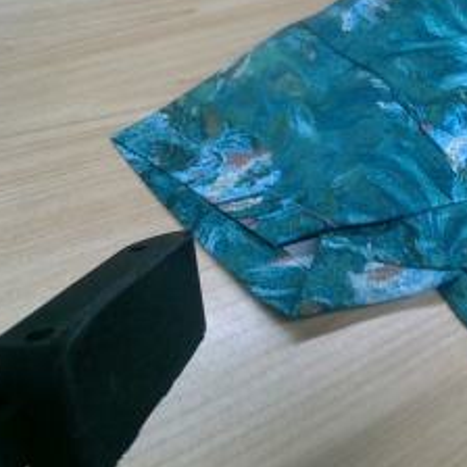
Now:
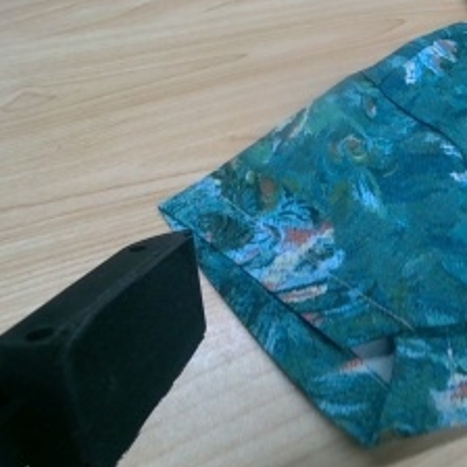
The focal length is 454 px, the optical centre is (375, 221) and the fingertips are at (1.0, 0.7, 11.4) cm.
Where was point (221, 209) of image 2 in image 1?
[168, 138]
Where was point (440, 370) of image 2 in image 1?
[358, 257]
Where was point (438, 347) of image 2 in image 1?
[359, 241]
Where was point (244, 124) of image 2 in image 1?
[193, 68]
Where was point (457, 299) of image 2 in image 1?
[377, 202]
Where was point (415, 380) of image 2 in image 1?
[335, 264]
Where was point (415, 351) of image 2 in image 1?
[337, 243]
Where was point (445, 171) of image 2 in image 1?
[372, 101]
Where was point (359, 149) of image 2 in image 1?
[297, 86]
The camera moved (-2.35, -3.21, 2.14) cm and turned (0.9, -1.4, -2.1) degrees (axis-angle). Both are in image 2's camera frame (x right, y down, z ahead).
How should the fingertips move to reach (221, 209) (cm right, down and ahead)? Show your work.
In image 1: (168, 138)
Lens distortion: small
Corrected for the turn = (168, 138) rotated by (-0.9, 1.4, 2.1) degrees = (185, 139)
Parallax in y = 139 - 209 = -70 px
Pixels from centre = 139 - 221 = -82 px
Depth = (focal length * move down - pixels from centre * move ahead) / parallax = (454 * (-3.21) - (-82) * 2.14) / (-70) = (-1457.34 - (-175.48)) / (-70) = -1281.86 / (-70) = 18.3 cm
Right of the camera = (x - centre x) * depth / focal length = (221 - 375) * 18.3 / 454 = -6.2 cm
Down from the camera = (y - centre y) * depth / focal length = (209 - 221) * 18.3 / 454 = -0.5 cm
From the fingertips = (right, down, depth) - fingertips = (-6.2, -0.5, 18.3) - (1.0, 0.7, 11.4) = (-7.2, -1.2, 6.9) cm
Between the fingers? no
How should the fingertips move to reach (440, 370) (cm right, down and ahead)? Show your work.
In image 1: (358, 257)
Lens distortion: small
Corrected for the turn = (358, 257) rotated by (-0.9, 1.4, 2.1) degrees = (368, 264)
Parallax in y = 264 - 370 = -106 px
Pixels from centre = 264 - 221 = 43 px
Depth = (focal length * move down - pixels from centre * move ahead) / parallax = (454 * (-3.21) - 43 * 2.14) / (-106) = (-1457.34 - 92.02) / (-106) = -1549.36 / (-106) = 14.6 cm
Right of the camera = (x - centre x) * depth / focal length = (440 - 375) * 14.6 / 454 = 2.1 cm
Down from the camera = (y - centre y) * depth / focal length = (370 - 221) * 14.6 / 454 = 4.8 cm
From the fingertips = (right, down, depth) - fingertips = (2.1, 4.8, 14.6) - (1.0, 0.7, 11.4) = (1.1, 4.1, 3.2) cm
Between the fingers? no
